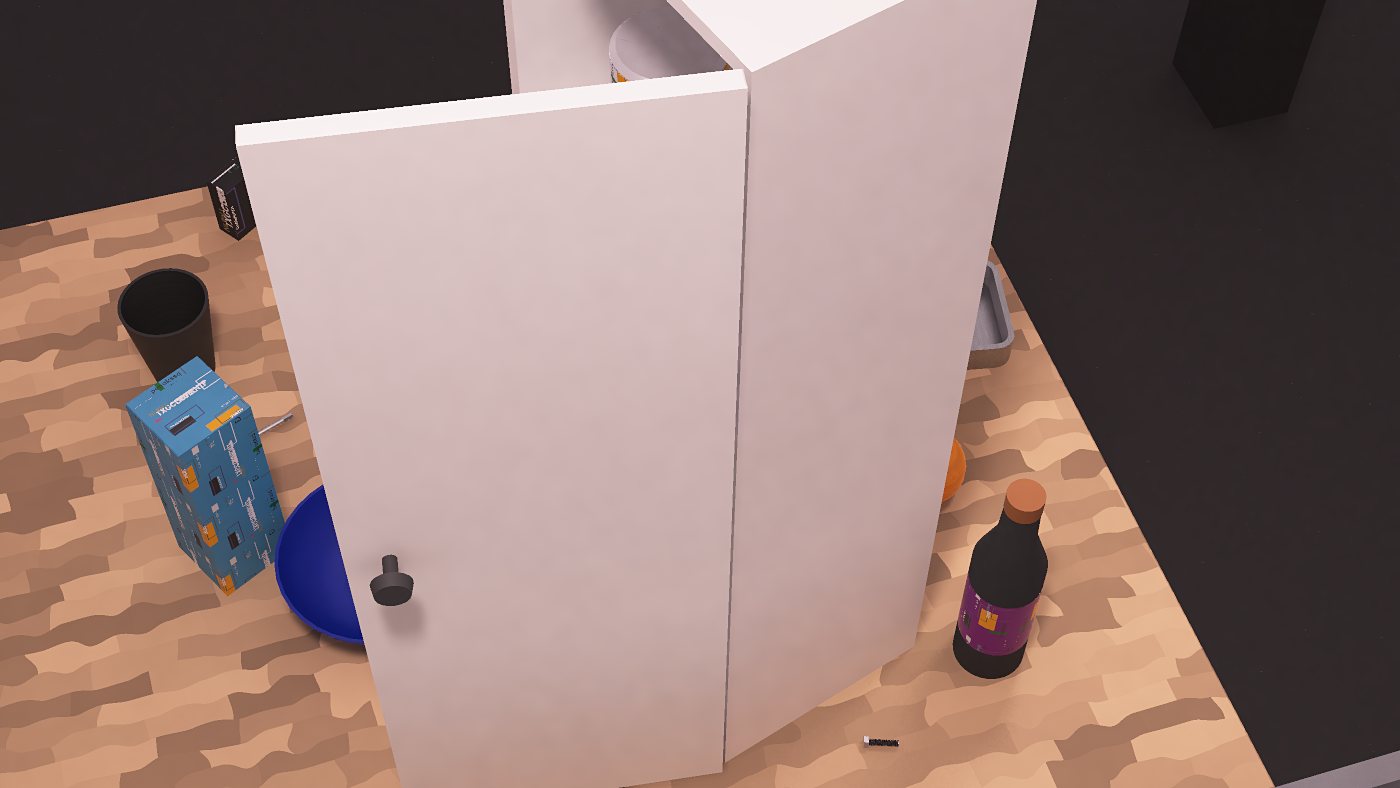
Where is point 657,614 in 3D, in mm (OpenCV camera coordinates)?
(-30, 154, 1374)

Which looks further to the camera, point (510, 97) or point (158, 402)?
point (158, 402)

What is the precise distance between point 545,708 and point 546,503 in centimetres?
27.0

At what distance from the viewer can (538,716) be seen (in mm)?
1463

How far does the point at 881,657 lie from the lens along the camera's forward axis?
5.375ft

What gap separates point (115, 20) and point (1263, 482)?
2035mm

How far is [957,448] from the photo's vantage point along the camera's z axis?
1.72m

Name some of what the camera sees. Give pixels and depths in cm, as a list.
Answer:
- bottle (1003, 587): 153.4 cm
- bolt (879, 742): 160.3 cm

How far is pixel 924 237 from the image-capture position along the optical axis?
119.8cm

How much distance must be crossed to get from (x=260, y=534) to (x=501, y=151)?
773mm

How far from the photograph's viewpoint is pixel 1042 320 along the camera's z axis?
2.98 m

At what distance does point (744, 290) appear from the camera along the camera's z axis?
112.1 centimetres

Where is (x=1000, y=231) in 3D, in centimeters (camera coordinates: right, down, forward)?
(47.2, -25.5, 308.8)

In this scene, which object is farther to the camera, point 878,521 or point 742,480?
point 878,521

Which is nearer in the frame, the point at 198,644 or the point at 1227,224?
the point at 198,644

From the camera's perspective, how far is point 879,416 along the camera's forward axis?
132.9 centimetres

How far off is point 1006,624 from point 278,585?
1.964 ft

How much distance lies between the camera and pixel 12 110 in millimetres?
3231
